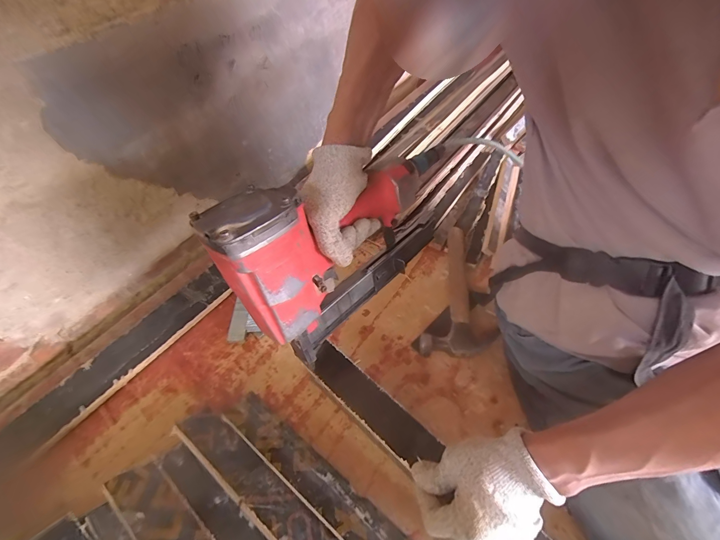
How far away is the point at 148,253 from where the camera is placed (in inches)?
22.76

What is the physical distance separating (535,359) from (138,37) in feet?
2.16

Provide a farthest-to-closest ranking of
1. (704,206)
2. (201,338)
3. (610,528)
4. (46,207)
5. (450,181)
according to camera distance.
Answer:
1. (450,181)
2. (201,338)
3. (46,207)
4. (610,528)
5. (704,206)

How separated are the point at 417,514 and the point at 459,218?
0.50 meters

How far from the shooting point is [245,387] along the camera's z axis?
0.49m

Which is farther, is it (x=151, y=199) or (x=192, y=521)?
(x=151, y=199)

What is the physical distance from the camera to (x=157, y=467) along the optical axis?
0.37 meters

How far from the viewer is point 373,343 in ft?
1.72

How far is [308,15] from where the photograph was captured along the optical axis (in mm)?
662

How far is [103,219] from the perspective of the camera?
49.3 centimetres

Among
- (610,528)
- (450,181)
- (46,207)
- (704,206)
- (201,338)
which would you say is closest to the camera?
(704,206)

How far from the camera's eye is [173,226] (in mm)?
596

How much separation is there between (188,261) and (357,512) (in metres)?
0.53

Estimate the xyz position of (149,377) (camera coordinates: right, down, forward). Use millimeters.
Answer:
(-318, 163, 495)

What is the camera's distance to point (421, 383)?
484 mm

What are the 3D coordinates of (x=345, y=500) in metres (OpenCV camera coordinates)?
(-0.017, 0.265, 0.376)

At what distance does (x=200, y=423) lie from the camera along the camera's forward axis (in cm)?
41.6

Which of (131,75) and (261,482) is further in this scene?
(131,75)

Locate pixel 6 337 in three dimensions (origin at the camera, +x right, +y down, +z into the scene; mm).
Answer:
(-499, 95, 462)

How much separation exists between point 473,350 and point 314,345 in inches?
9.28

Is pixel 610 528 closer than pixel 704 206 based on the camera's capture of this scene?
No

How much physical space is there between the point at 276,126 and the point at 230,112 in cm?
12.3

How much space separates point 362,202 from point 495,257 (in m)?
0.34
